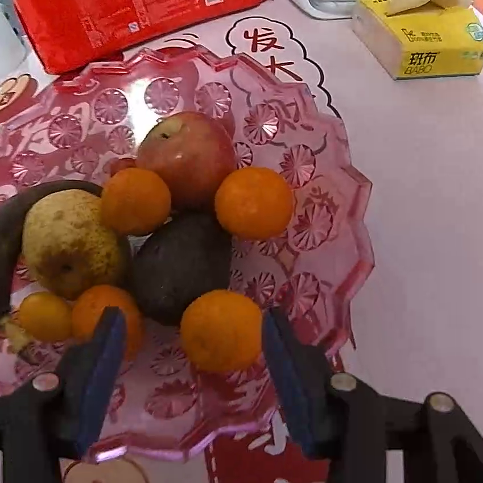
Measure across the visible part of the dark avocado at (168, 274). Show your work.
Real size: about 6.4 cm
Opposite edges: (135, 299), (226, 232)
Size in the image = sqrt((226 - 135)^2 + (299 - 232)^2) = 113 px
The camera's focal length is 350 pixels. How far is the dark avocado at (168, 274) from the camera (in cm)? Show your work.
Distance = focal length * real size / size in the image = 350 * 6.4 / 113 = 19.8 cm
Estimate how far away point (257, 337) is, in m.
0.15
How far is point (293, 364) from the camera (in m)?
0.09
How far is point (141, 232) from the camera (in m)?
0.20
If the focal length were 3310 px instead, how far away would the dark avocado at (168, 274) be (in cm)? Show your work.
Distance = focal length * real size / size in the image = 3310 * 6.4 / 113 = 187.5 cm
